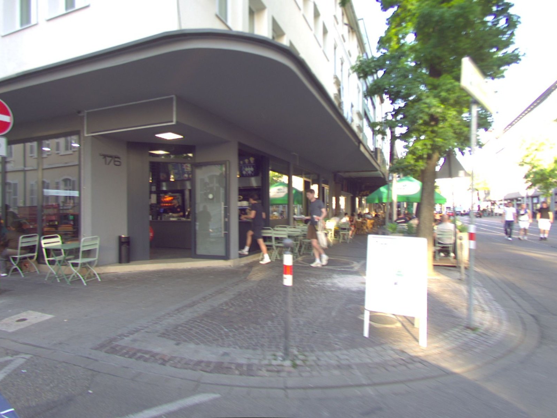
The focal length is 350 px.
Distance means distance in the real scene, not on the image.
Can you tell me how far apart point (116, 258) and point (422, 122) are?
737cm

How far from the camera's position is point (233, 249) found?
27.3ft

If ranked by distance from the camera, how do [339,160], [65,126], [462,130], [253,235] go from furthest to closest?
[339,160] > [253,235] > [462,130] > [65,126]

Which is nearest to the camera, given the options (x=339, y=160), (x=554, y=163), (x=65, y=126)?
(x=65, y=126)

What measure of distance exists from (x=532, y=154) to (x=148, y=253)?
173 feet

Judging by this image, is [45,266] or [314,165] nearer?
[45,266]

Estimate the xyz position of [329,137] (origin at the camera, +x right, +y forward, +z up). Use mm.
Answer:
(1475, 10194, 2013)

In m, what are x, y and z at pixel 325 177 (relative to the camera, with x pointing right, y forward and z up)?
(2.31, 17.54, 1.53)

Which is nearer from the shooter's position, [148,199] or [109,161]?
[109,161]

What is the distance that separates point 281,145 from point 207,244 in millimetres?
4438

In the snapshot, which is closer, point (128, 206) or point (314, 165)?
point (128, 206)

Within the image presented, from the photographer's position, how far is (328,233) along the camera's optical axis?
27.9 ft

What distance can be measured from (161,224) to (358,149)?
7.10 meters

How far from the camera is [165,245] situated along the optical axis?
11251 mm

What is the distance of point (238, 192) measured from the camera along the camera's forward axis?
8.59 metres

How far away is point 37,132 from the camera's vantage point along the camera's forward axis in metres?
7.61

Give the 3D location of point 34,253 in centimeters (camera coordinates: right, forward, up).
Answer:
(-542, 736, -95)

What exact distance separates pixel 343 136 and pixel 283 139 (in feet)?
5.71

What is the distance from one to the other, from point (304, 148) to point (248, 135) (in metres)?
3.28

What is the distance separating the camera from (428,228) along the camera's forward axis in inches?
335

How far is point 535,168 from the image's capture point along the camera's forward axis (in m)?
45.4

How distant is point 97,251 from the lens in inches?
269

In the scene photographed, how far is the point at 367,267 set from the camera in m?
8.90
